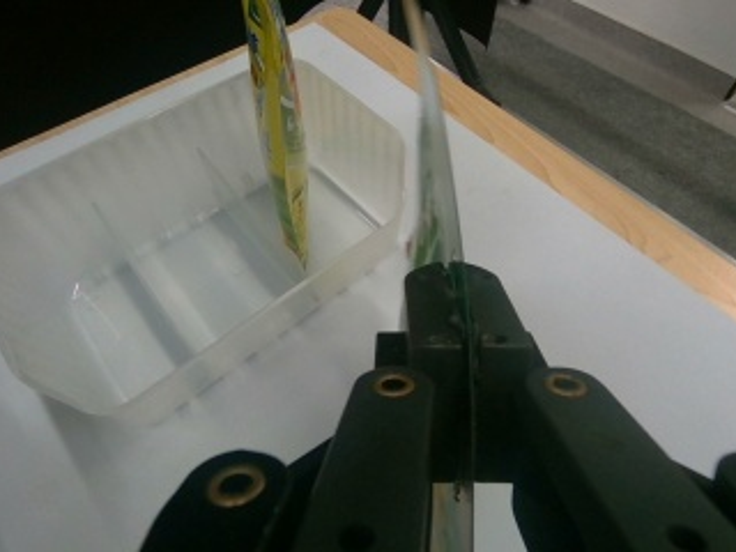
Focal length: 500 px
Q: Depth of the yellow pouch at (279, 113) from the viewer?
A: 230 mm
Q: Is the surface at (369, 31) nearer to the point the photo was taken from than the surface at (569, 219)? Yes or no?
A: no
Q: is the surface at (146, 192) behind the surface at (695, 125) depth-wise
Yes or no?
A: no
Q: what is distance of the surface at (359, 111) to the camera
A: 331 mm
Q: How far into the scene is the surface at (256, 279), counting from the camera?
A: 365 mm
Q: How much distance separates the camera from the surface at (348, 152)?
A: 373 mm
